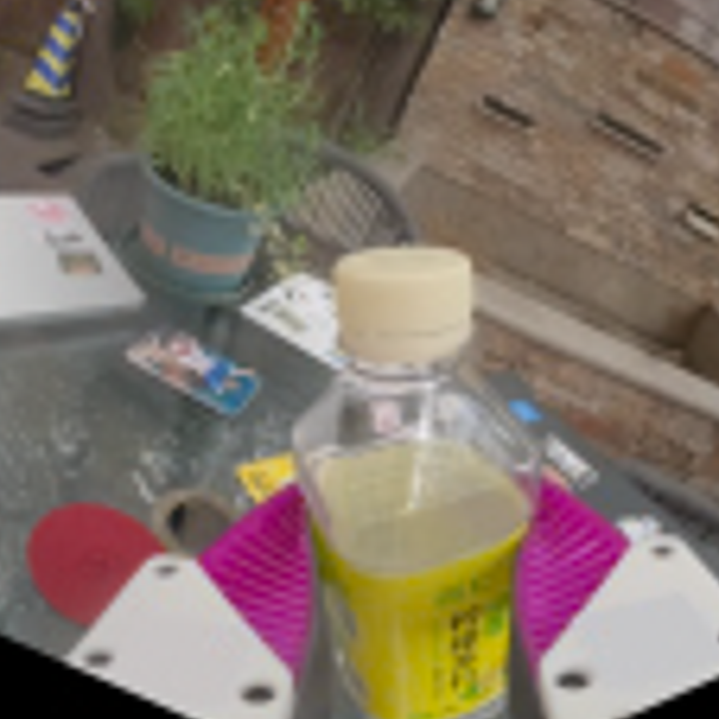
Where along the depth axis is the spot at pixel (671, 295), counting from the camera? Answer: 10.6ft.
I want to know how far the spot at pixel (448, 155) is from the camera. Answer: 10.1ft.
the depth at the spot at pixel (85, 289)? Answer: 1.5ft.
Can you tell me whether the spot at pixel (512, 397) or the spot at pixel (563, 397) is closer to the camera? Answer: The spot at pixel (512, 397).
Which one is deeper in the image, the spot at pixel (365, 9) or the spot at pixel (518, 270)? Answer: The spot at pixel (518, 270).
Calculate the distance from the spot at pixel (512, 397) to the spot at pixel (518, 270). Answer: 9.6ft.
